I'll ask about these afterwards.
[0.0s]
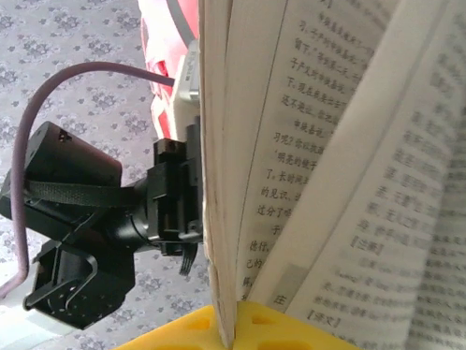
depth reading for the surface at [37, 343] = 31.0 centimeters
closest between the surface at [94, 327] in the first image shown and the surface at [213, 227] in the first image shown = the surface at [213, 227] in the first image shown
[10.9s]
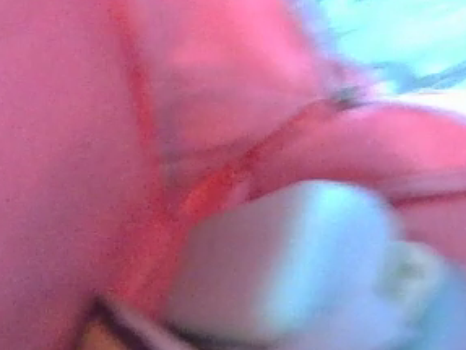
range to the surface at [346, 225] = 22.2 centimeters
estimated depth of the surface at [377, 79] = 46.7 centimeters
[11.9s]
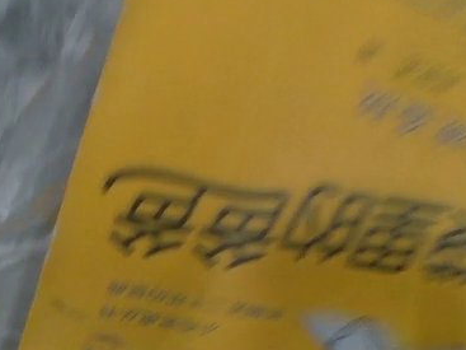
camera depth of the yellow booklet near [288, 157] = 11.9 centimeters
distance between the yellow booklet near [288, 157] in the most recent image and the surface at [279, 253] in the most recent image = 2.3 centimeters
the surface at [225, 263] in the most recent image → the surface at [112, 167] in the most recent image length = 3.5 centimeters
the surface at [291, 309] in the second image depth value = 21.6 centimeters
